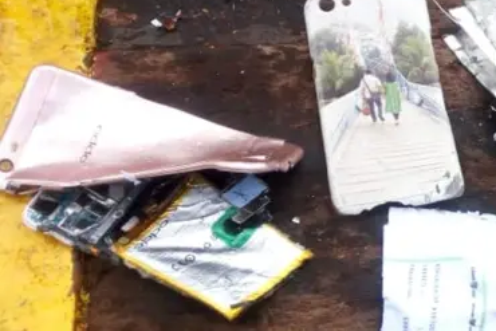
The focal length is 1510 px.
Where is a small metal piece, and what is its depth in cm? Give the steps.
Location: (247, 199)
Endpoints: (245, 223), (248, 176)
Size in the image = √((248 − 245)² + (223 − 176)²) = 47 px
Actual size ≈ 3.1 cm
Distance = focal length × actual size ÷ size in the image = 1510 × 3.1 ÷ 47 = 99.6 cm
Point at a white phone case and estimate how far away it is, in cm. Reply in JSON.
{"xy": [380, 101], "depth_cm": 105.1}
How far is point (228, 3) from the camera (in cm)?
108.3
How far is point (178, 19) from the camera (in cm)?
107.1
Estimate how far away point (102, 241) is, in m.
0.977
